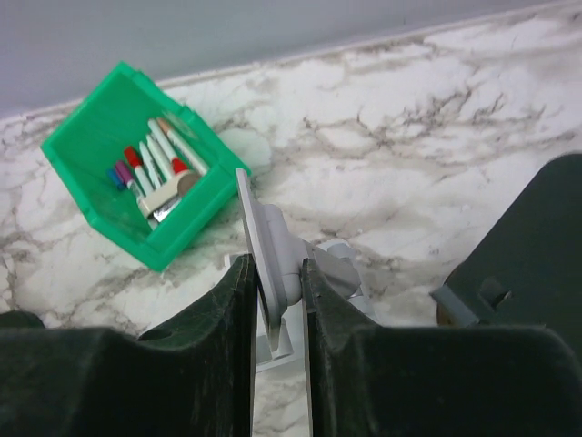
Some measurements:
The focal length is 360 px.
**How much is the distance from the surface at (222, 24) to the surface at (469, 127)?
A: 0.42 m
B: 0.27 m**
B

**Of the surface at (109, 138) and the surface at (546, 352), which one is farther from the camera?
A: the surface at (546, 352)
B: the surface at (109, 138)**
B

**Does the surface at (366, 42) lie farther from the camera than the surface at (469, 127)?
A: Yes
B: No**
A

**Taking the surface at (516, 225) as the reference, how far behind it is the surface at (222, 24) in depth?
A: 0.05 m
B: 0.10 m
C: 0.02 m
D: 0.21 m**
D

